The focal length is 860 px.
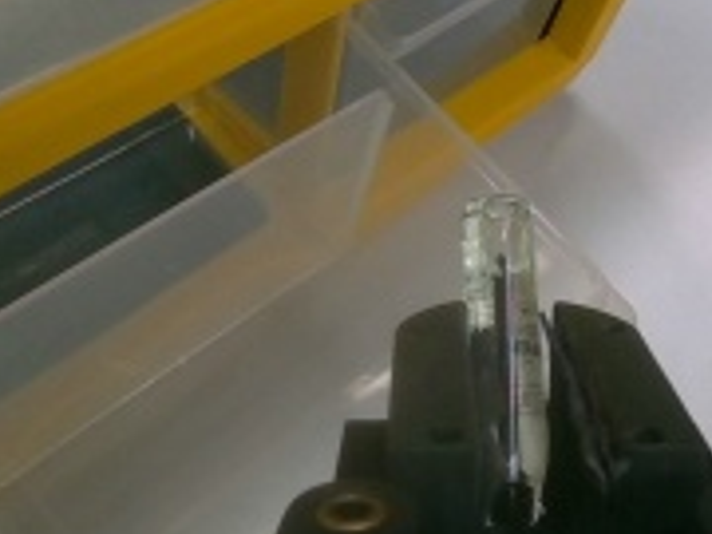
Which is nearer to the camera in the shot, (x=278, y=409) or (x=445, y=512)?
(x=445, y=512)

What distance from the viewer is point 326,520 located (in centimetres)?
7.0

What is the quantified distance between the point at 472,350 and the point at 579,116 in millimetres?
264

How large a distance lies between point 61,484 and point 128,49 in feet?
0.421

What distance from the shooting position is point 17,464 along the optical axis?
208 mm

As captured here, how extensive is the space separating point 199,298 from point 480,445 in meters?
0.142

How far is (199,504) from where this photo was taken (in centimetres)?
23.8

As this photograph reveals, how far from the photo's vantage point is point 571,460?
0.266ft

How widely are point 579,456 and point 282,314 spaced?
0.643ft

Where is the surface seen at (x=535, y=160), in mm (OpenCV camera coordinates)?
(67, -39, 317)

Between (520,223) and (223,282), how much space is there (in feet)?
0.412

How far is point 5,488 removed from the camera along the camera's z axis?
9.18 inches

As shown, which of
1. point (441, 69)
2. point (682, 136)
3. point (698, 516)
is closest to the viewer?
point (698, 516)

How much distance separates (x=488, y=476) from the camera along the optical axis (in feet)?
0.267

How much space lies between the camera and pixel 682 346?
288mm

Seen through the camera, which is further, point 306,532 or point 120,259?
point 120,259

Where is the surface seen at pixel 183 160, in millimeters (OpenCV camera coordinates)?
(-54, -33, 279)

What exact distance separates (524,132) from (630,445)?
0.262 metres

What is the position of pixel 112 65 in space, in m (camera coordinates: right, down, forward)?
(-0.043, -0.036, 0.161)

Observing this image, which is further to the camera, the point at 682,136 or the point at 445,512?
the point at 682,136

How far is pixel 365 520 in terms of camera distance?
0.228 feet

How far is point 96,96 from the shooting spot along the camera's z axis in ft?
0.520

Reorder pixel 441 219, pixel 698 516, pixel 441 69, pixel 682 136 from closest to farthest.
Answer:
pixel 698 516, pixel 441 69, pixel 441 219, pixel 682 136
